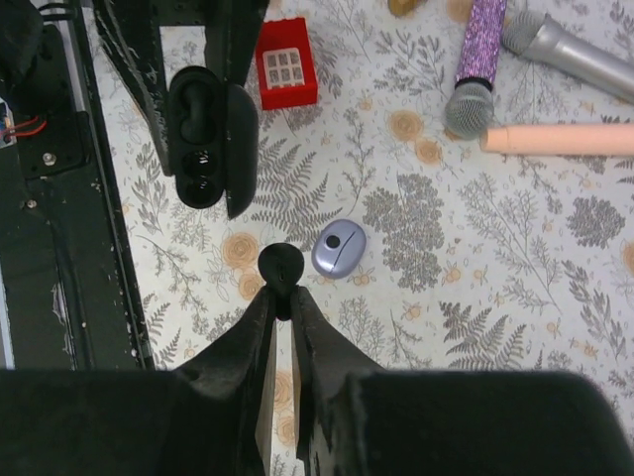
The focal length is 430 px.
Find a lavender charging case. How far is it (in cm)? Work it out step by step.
Location: (339, 249)
Edges: (325, 275), (352, 221)
Size in the image = sqrt((352 - 325)^2 + (275 - 221)^2) = 60 px
Physical size: about 6.2 cm
Distance from the camera = focal length * physical size / size in the image = 430 * 6.2 / 60 = 44.4 cm
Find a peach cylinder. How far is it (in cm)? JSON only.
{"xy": [595, 140], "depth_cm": 45.4}
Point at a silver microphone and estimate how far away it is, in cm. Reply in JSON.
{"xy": [595, 69], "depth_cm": 48.1}
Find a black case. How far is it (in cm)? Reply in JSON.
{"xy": [205, 149], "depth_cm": 19.6}
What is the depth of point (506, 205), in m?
0.468
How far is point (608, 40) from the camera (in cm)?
52.1
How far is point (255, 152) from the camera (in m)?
0.187
